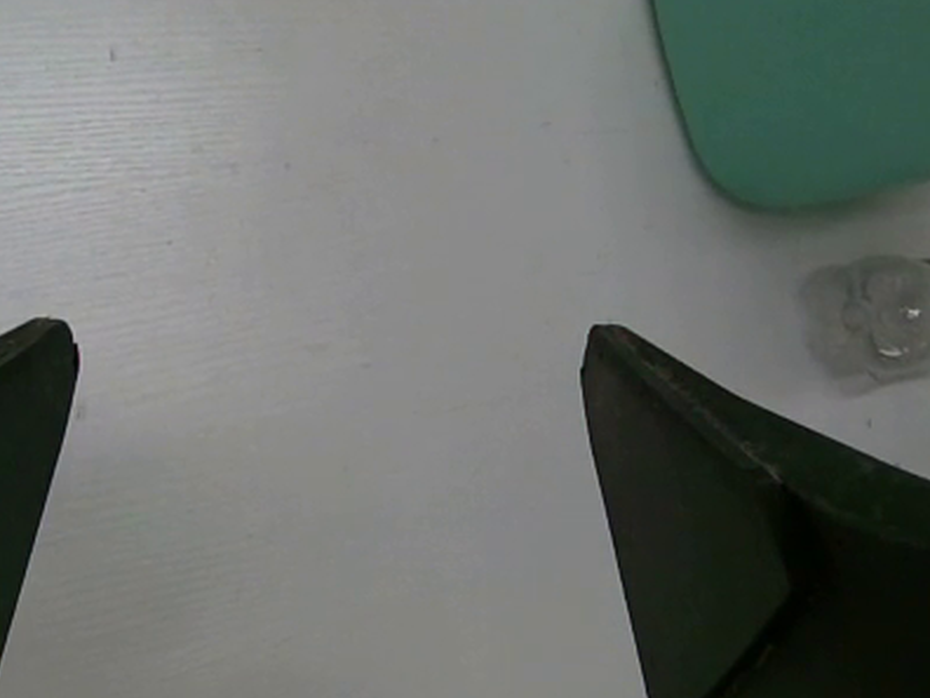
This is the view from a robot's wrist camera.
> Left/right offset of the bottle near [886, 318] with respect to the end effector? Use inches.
right by 10.9 in
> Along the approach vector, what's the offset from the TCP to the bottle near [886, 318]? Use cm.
around 18.7 cm
